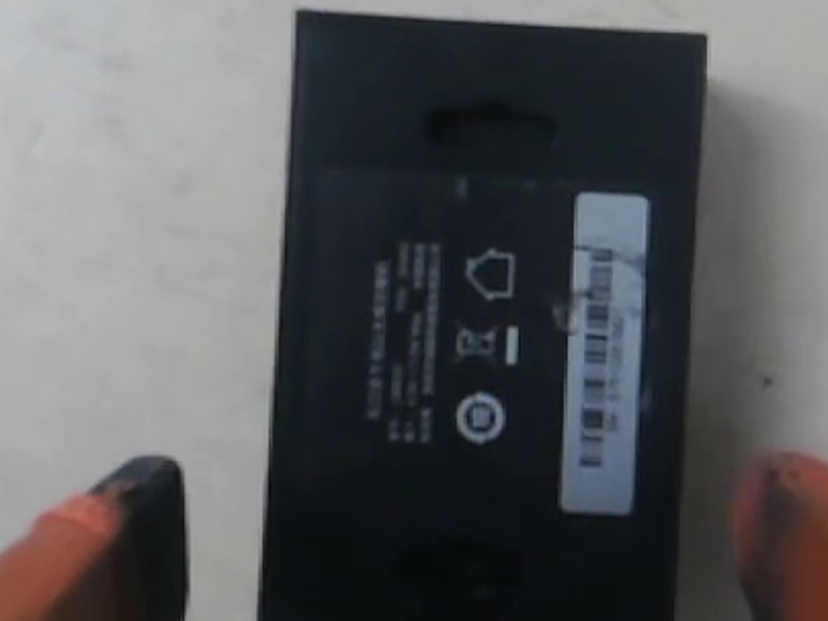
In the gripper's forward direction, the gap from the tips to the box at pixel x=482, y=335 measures 0.012 meters.
